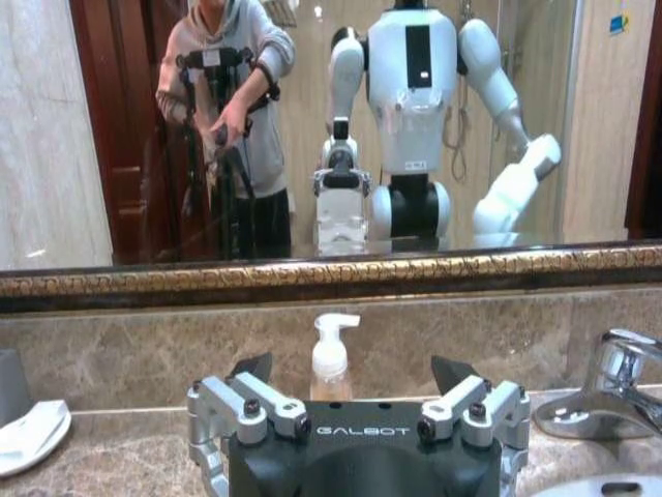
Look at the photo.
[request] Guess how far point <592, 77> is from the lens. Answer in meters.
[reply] Maybe 1.559 m.
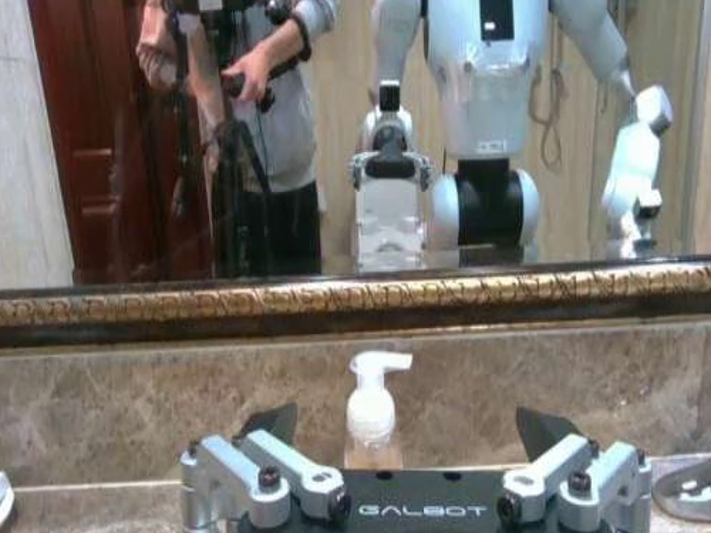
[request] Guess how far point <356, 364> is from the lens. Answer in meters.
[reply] Maybe 0.349 m.
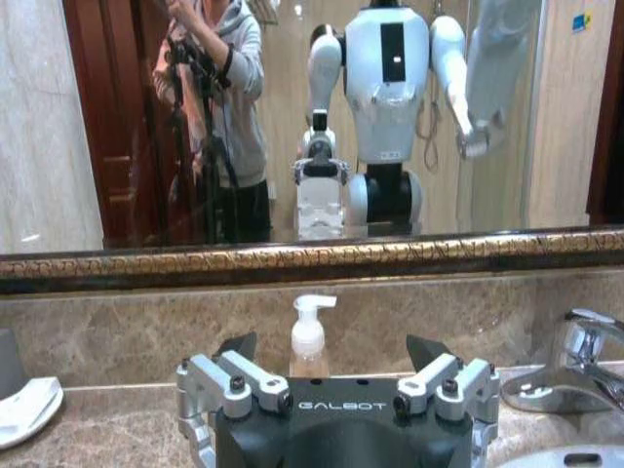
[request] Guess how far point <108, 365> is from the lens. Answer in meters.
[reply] Maybe 0.463 m.
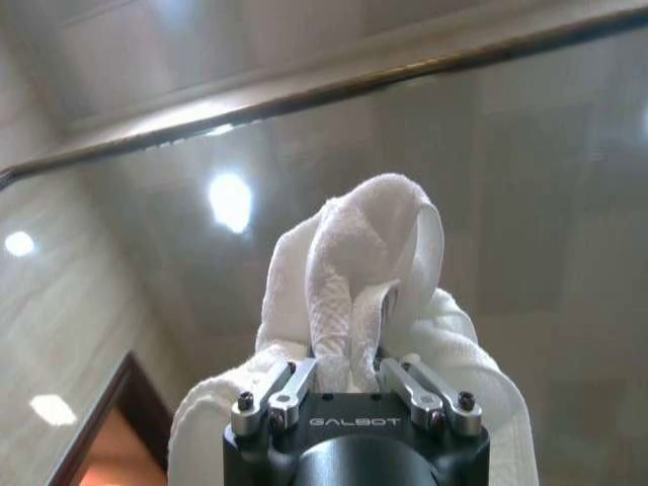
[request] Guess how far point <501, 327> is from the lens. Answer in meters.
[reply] Maybe 1.175 m.
